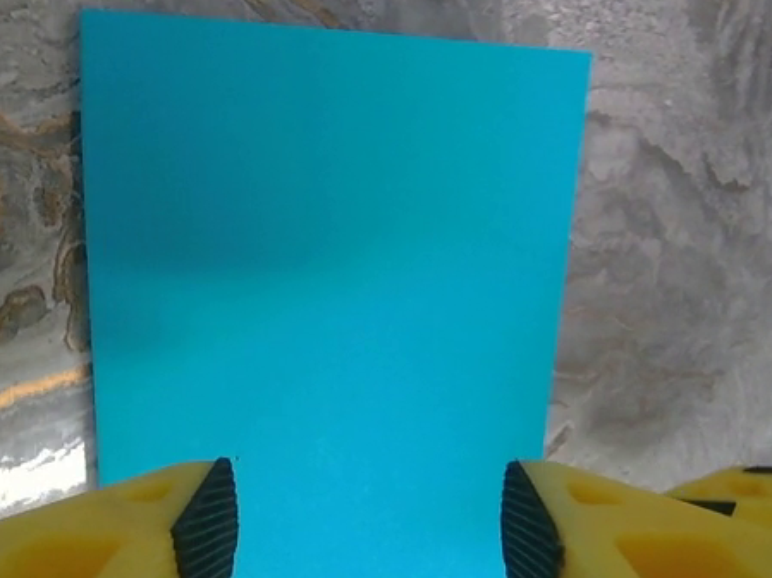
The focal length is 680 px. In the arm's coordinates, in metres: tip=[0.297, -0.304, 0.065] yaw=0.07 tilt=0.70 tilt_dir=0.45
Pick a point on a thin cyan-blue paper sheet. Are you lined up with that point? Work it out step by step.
Thin cyan-blue paper sheet: pixel (329, 212)
Going straight down, the gripper lands at: (234, 400)
Offset right in the picture: about 0.018 m
Offset up in the picture: about 0.034 m
Picture right, in the arm's axes = (cos(yaw), sin(yaw)) = (cos(0.07), sin(0.07)) = (0.998, 0.070)
Picture up, in the arm's axes = (-sin(yaw), cos(yaw)) = (-0.070, 0.998)
Move = offset right * picture right + offset up * picture up = 0.018 * (0.998, 0.070) + 0.034 * (-0.070, 0.998) = (0.016, 0.035) m
New position = tip + move = (0.297, -0.304) + (0.016, 0.035) = (0.313, -0.269) m
Length of the move = sqrt(0.016^2 + 0.035^2) = 0.038 m
Lined up (within 0.02 m)? 0.038 >= 0.02, so no
